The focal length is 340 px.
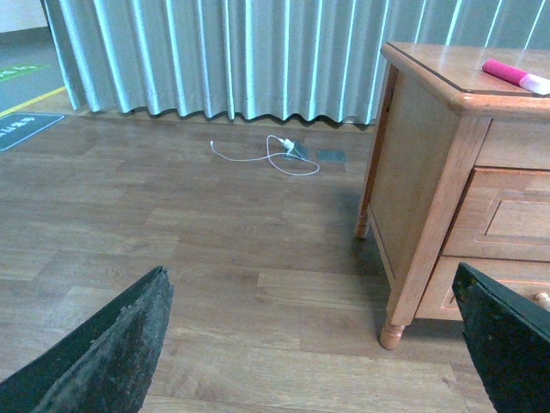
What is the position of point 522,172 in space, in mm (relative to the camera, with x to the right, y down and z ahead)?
(325, -51, 445)

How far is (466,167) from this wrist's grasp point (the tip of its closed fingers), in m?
0.425

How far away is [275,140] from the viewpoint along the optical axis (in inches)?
63.12

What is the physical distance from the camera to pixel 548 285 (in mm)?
546

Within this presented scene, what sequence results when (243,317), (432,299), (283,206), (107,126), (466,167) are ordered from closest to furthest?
(466,167)
(432,299)
(243,317)
(283,206)
(107,126)

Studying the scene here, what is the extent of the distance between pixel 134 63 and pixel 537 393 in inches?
75.82

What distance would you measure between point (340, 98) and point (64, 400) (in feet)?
5.930

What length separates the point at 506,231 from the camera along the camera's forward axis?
0.498m

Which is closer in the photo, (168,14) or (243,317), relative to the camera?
(243,317)

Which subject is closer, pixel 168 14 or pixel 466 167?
pixel 466 167

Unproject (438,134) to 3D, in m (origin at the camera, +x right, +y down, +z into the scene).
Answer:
(0.224, -0.105, 0.466)

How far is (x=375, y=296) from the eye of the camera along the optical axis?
82.0 cm

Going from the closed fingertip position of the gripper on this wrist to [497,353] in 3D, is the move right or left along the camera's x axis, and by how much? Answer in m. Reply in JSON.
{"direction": "right", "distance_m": 0.044}

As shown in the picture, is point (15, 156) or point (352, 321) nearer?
point (352, 321)

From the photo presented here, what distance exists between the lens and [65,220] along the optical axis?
1.030 m

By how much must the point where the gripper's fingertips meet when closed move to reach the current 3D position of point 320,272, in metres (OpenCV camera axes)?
(0.110, 0.135, 0.786)

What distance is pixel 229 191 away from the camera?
3.956 ft

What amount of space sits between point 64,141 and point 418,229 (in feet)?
5.124

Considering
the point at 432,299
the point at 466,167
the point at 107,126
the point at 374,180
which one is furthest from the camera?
the point at 107,126

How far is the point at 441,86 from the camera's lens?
0.429 meters

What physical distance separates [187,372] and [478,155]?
0.602 meters

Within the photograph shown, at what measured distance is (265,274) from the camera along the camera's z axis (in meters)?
0.876

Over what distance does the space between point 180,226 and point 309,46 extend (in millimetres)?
1088

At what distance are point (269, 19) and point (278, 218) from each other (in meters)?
1.004

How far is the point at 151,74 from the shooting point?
1670 millimetres

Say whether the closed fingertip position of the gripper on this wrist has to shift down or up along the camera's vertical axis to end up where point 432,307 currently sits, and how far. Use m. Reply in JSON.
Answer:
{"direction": "down", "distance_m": 0.148}

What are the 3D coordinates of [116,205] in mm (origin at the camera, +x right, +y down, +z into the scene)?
(-515, -21, 1109)
